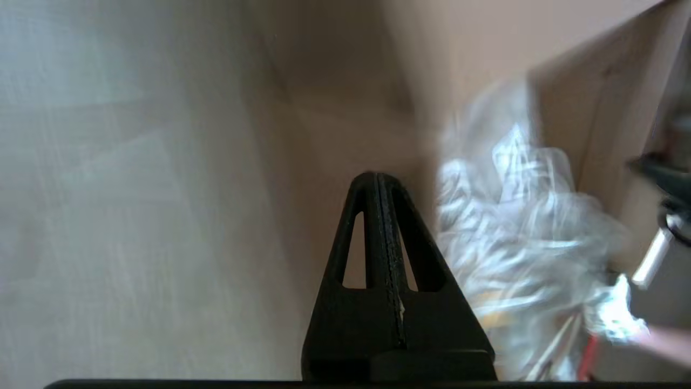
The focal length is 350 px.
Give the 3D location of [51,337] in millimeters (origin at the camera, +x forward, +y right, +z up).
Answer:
(169, -137, -66)

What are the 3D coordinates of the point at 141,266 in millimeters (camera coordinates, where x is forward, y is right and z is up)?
(186, -104, -36)

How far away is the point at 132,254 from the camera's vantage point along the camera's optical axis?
0.182 metres

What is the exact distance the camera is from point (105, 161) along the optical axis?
0.529ft

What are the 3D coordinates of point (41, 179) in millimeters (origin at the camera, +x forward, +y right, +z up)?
(148, -124, 8)

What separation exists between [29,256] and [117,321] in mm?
55

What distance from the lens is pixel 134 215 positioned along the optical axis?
0.579 feet

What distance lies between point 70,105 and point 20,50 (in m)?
0.023

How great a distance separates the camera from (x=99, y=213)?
0.166 metres

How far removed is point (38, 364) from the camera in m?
0.169

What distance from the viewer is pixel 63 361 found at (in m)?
0.176

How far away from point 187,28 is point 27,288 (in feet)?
0.446

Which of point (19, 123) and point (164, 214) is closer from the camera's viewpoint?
point (19, 123)

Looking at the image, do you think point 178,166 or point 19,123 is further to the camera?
point 178,166

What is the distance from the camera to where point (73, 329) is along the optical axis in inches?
6.85

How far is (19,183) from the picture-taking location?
0.472 ft

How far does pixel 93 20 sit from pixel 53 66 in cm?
2.4

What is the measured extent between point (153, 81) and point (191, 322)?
139 millimetres

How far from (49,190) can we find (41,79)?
45mm

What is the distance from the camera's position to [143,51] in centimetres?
15.7
